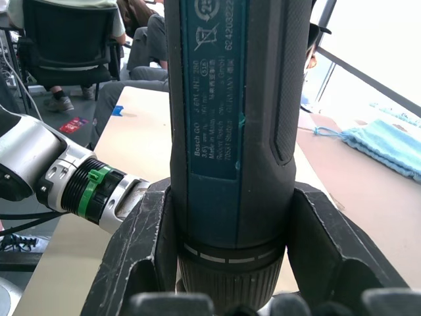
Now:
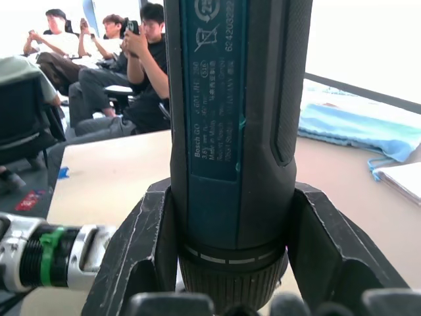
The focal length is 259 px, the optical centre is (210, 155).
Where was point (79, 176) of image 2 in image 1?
[132, 119]
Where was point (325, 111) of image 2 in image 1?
[395, 134]
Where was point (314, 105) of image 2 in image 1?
[382, 123]
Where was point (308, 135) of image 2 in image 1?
[367, 152]
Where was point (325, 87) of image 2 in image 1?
[398, 107]
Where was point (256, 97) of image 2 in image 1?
on the gripper
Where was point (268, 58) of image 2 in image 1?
on the gripper
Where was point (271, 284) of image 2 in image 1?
on the gripper
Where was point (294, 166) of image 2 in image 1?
on the gripper
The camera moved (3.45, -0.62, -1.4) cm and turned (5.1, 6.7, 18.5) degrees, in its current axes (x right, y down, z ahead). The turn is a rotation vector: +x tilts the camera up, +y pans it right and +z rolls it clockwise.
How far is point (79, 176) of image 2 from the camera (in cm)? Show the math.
In image 1: (132, 119)
Lens distortion: small
Without the rotation = (132, 119) rotated by (-5.1, -6.7, -18.5) degrees = (94, 173)
Disparity in x = 94 − 79 = 15 px
Pixels from centre = 94 − 210 = -116 px
Depth = (focal length × move right − pixels from centre × move ahead) ÷ disparity = (259 × 3.45 − (-116) × (-1.4)) ÷ 15 = (893.55 − 162.4) ÷ 15 = 731.15 ÷ 15 = 48.7 cm
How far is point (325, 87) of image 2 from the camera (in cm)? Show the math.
In image 1: (398, 107)
Lens distortion: small
Without the rotation = (398, 107) rotated by (-5.1, -6.7, -18.5) degrees = (334, 85)
Disparity in x = 334 − 325 = 9 px, too small to triangulate
Depth by eye ≈ 100.1 cm
